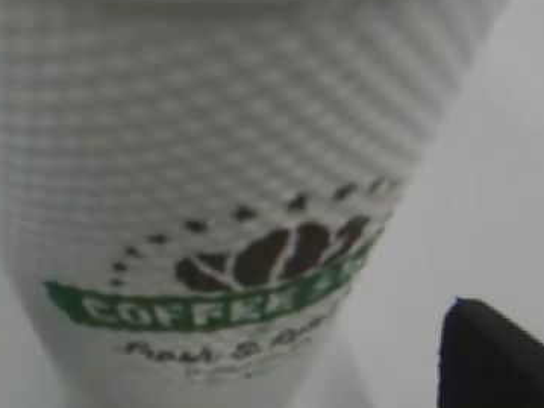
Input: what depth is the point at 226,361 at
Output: About 11.4 centimetres
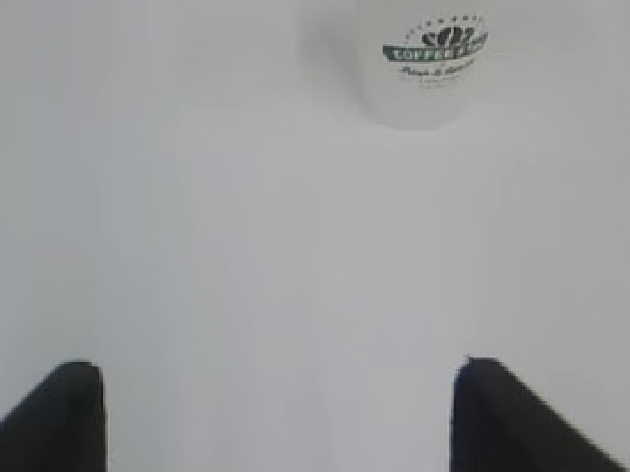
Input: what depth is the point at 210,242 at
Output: About 43.6 centimetres
